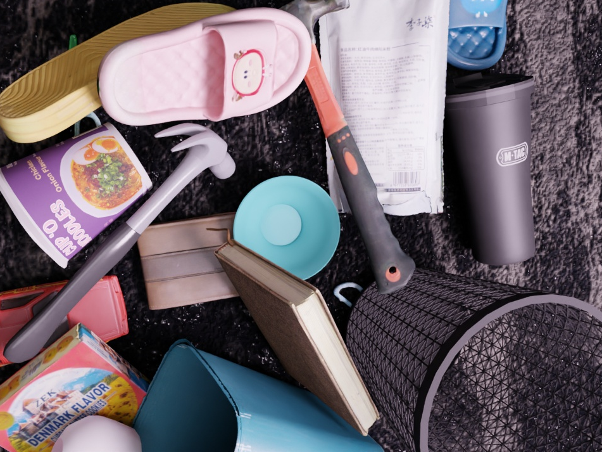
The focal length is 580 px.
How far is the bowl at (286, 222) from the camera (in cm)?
67.3
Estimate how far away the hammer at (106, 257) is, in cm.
59.8
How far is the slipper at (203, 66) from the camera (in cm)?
56.1
